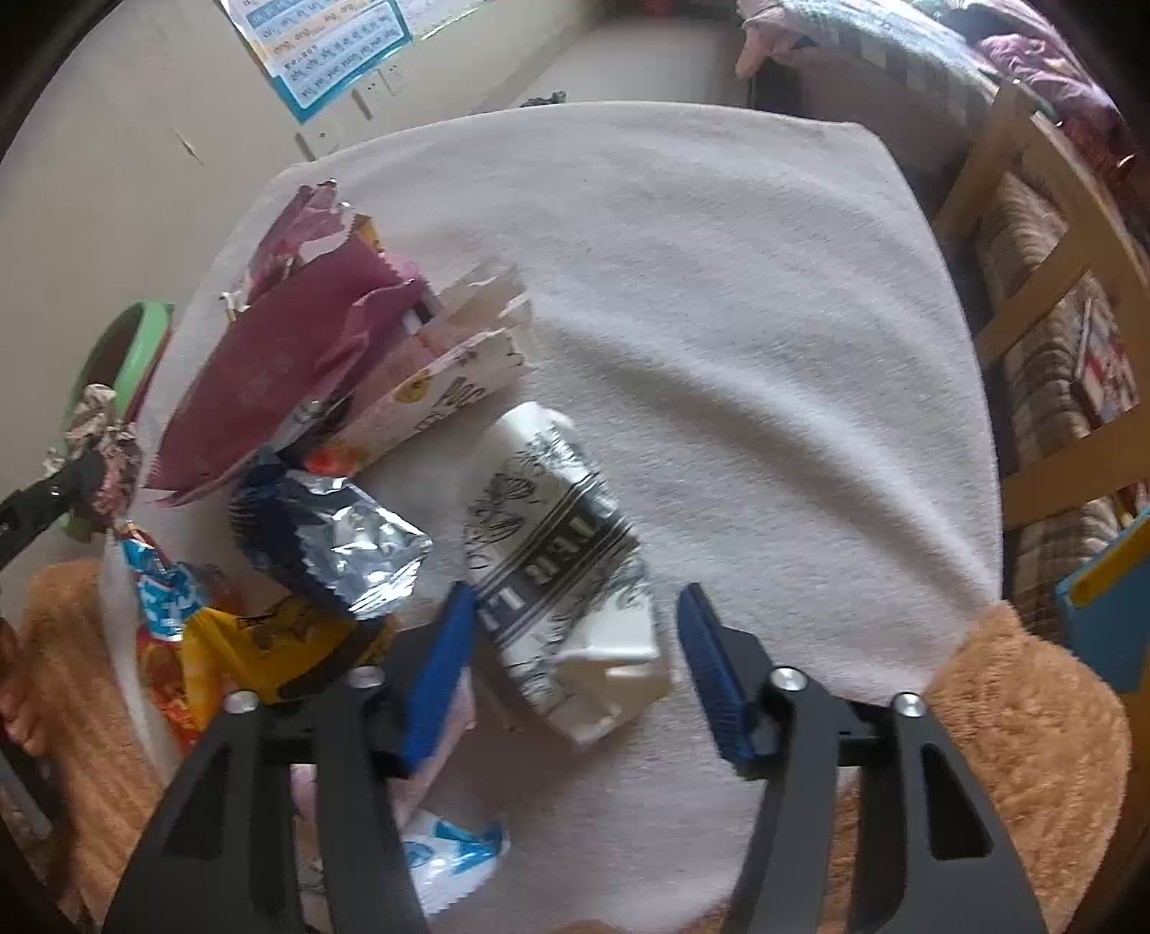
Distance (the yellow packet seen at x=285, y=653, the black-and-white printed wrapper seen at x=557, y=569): 8.6cm
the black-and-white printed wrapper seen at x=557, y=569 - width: 4.7cm
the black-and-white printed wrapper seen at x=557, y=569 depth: 11.1cm
